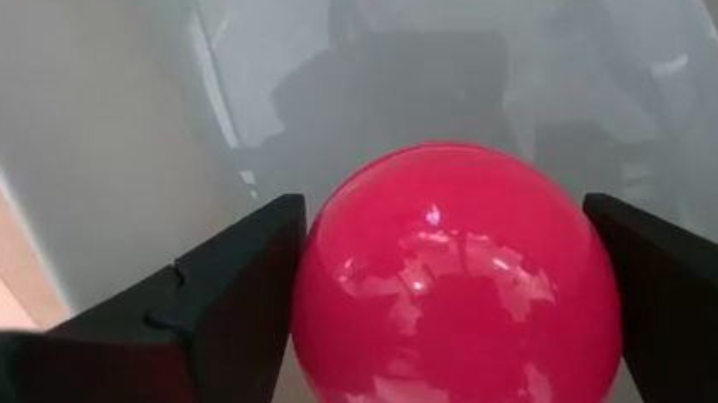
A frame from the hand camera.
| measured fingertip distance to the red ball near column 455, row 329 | 3 centimetres |
